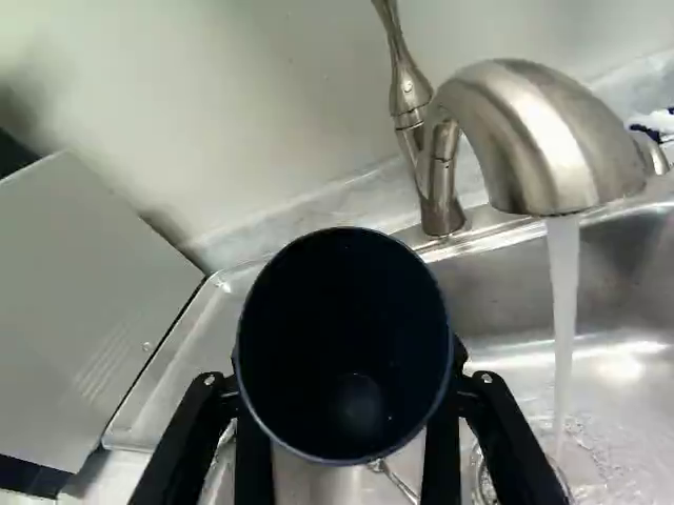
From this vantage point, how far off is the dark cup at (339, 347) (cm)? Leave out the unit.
17.1
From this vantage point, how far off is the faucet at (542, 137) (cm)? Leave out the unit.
9.3
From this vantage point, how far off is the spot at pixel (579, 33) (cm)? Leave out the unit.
28.3
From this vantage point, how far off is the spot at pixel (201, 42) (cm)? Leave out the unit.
32.1
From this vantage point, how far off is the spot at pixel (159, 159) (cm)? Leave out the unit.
43.9
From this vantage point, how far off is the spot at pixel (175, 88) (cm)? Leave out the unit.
36.1
